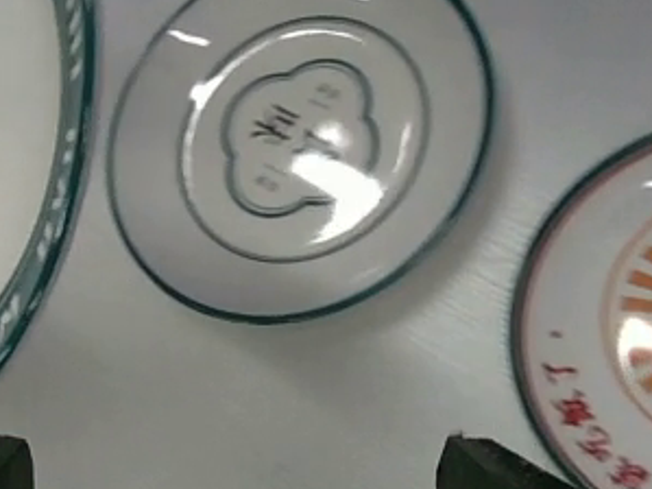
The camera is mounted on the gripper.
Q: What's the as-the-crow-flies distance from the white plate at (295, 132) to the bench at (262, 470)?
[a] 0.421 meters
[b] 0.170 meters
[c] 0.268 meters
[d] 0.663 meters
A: b
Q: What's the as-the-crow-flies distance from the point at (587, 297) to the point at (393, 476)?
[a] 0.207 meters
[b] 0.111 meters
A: b
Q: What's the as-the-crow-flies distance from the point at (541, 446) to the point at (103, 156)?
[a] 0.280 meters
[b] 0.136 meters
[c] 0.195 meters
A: a
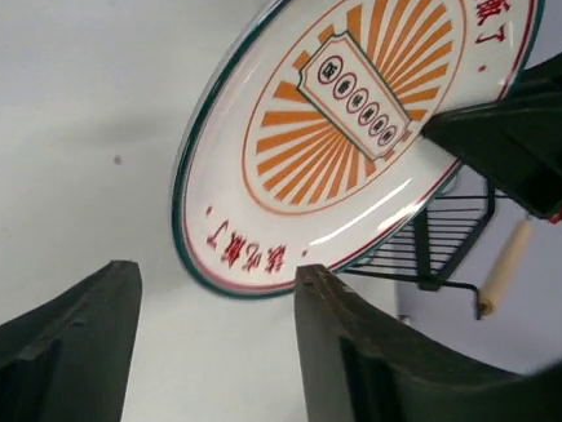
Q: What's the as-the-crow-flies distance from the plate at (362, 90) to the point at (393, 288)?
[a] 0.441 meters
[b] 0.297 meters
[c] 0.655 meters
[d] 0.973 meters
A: c
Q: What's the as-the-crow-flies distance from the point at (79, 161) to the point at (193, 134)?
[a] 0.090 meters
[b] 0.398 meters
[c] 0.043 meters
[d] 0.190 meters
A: d
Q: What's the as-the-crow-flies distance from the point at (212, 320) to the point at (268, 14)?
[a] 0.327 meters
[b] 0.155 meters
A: a
